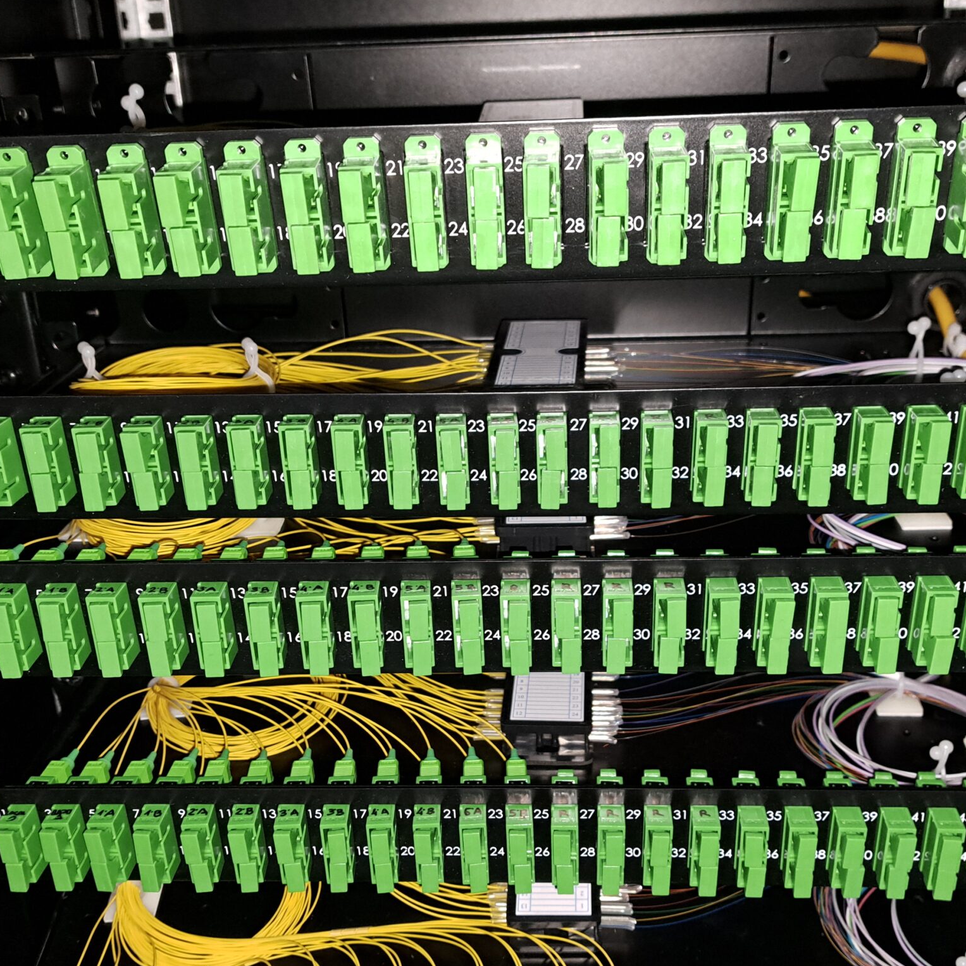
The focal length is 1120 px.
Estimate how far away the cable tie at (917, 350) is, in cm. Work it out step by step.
Edges: (921, 316), (916, 376)
Real size ≈ 2.4 cm
Size in the image = √((921 - 916)² + (376 - 316)²) = 60 px
Depth = focal length · real size / size in the image = 1120 · 2.4 / 60 = 44.8 cm
